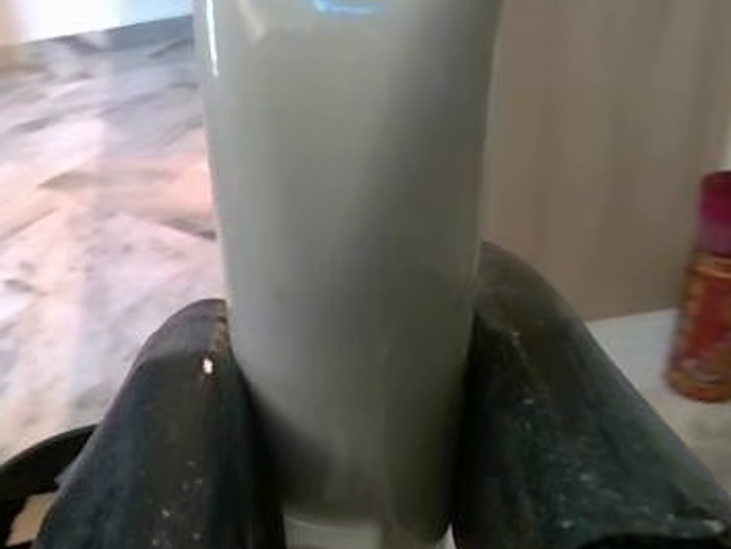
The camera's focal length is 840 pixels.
Input: Is the spot at pixel (329,351) at a shallower depth than the spot at pixel (701,281)?
Output: yes
Input: What depth would a depth sensor at the camera report for the spot at pixel (228,248)? Reply in plain English.
Output: Roughly 7.0 cm from the viewpoint.
Input: What's the camera's distance to the spot at pixel (525,368)? Reply in plain English.
Output: Looks like 6.8 cm.
Input: What's the extra depth of the spot at pixel (727,287) beyond the spot at pixel (424,228)? Reply in plain English.
Output: by 100.6 cm
Input: How far off is the spot at pixel (414,430) from whoever took this picture? Reply in plain English.
Output: Estimated at 7.0 cm.
Input: How far apart are the spot at pixel (701,281) and the spot at pixel (414,430) in real space, point to point? Reply in plain English.
Output: ~109.9 cm
